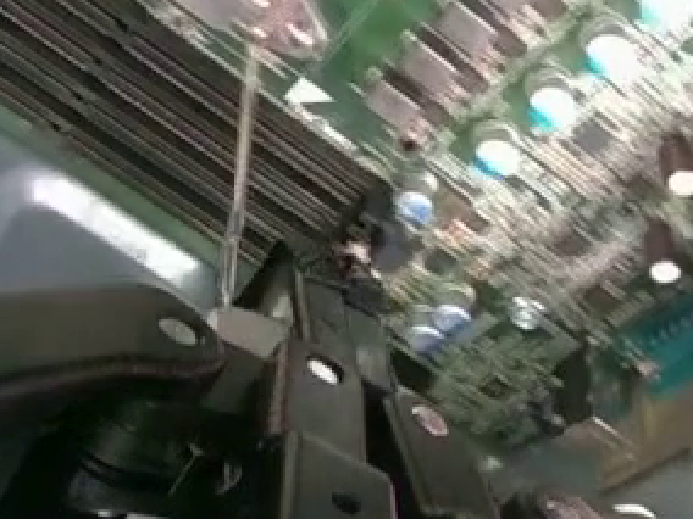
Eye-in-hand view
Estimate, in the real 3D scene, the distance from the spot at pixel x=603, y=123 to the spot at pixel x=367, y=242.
Around 5.3 cm.

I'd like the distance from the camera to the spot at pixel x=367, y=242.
Around 21.0 cm.

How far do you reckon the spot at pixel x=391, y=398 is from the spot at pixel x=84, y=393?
Around 4.5 cm.

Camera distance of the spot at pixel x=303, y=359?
Around 11.9 cm.

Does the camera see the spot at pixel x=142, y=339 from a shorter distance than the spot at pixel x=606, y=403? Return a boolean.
True

